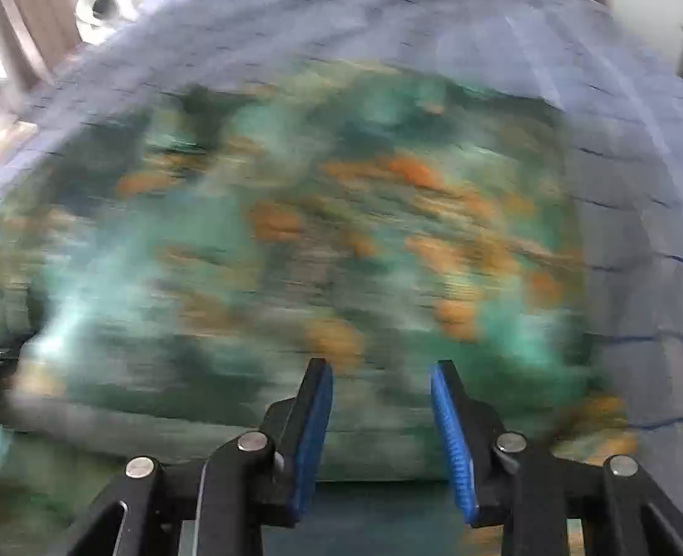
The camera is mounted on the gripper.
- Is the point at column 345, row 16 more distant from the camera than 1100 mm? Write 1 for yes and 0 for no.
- 0
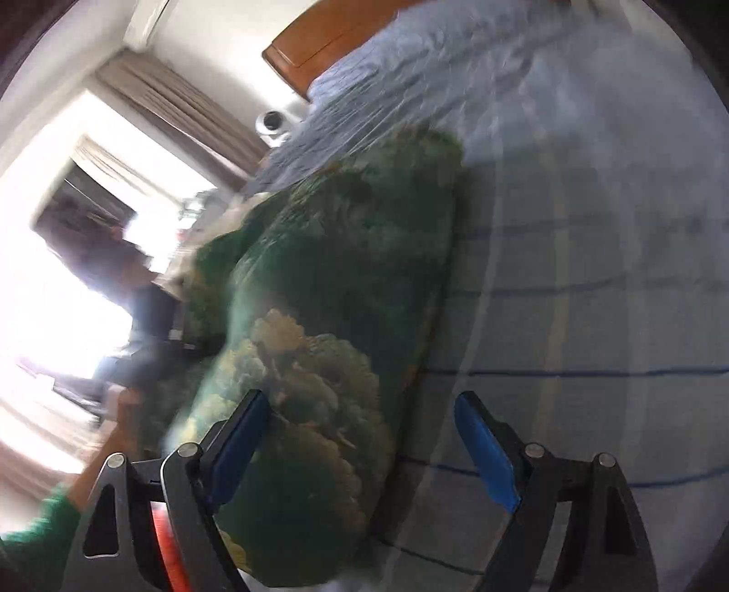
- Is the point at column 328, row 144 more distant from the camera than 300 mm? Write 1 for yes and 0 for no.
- 1
